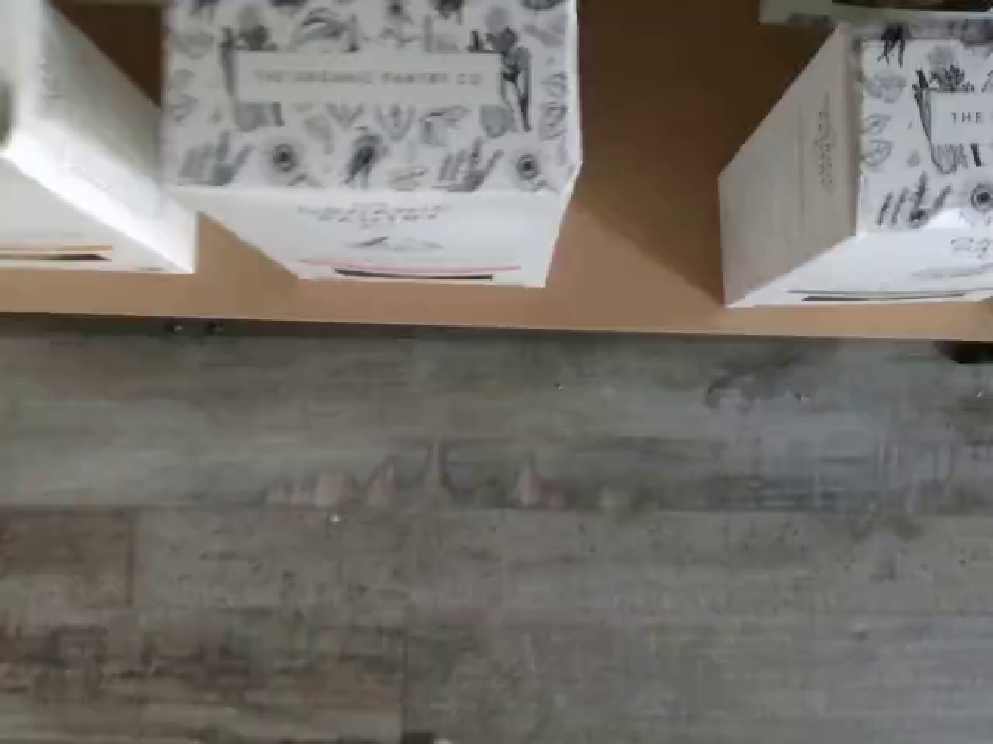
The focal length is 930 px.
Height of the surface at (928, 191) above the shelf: 18.7 centimeters
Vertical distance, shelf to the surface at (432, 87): 18.7 centimeters
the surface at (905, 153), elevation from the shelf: 18.8 centimeters
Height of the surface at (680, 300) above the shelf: 0.0 centimeters
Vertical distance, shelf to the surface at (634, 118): 0.0 centimeters
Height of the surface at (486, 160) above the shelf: 18.5 centimeters
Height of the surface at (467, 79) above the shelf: 18.7 centimeters
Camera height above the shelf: 45.4 centimeters
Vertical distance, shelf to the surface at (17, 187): 14.7 centimeters
